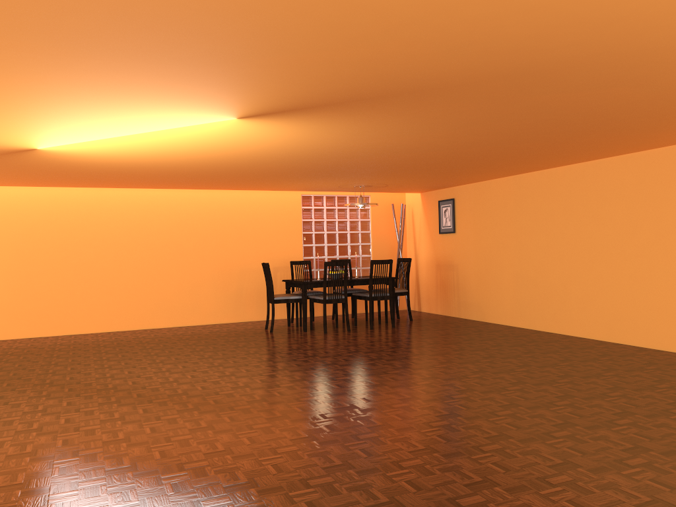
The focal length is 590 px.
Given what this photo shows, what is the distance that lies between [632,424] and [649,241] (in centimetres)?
259

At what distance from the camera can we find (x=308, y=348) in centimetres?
553

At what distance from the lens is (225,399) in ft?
12.2

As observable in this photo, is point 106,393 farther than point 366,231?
No

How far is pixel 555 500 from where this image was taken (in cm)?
212

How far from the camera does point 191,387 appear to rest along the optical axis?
4.05 m

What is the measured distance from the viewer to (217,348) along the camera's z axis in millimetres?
5710

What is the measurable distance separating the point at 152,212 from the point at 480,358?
454 cm

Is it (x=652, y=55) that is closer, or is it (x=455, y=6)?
(x=455, y=6)

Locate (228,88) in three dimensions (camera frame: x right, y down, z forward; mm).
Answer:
(-526, -792, 2817)

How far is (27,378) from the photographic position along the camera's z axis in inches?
177

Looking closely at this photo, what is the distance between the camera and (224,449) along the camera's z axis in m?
2.75

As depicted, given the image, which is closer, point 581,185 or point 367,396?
point 367,396

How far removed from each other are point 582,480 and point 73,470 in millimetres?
2117

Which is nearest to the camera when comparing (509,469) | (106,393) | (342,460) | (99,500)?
(99,500)

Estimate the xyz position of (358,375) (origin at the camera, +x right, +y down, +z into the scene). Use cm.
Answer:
(15, 90, 431)

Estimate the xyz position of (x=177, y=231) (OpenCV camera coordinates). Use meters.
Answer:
(-2.05, -0.28, 7.49)

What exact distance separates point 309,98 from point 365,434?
173 centimetres

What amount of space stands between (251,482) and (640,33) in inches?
90.8

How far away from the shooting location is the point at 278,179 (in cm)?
643

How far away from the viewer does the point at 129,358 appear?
208 inches

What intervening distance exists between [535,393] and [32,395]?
330cm

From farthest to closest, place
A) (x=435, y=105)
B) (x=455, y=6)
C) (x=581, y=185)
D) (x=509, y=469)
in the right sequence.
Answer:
(x=581, y=185), (x=435, y=105), (x=509, y=469), (x=455, y=6)
